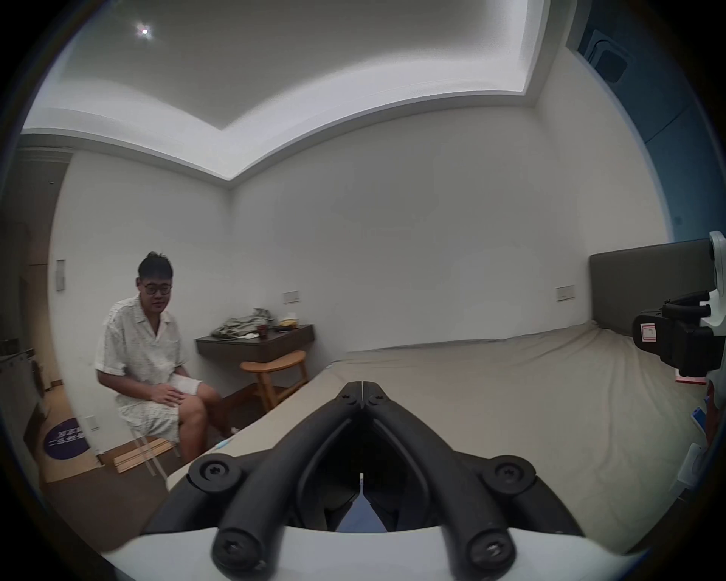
The estimated depth of the spot at [376, 320] from the camera is 5.2 ft.
Along the camera's viewing axis, the spot at [219, 145] is 5.1 ft out.
As the crow flies, the spot at [463, 123] to the spot at [376, 320] is 5.7 ft.
Of the two, the spot at [514, 312] and the spot at [234, 439], the farther is the spot at [514, 312].
Taking depth into account, the spot at [514, 312] and the spot at [219, 145] are 10.0 ft apart.
In this image, the depth of the spot at [406, 354] is roughly 4.5 ft.
From the viewpoint of this photo, the spot at [463, 123] is 4.1 ft away.
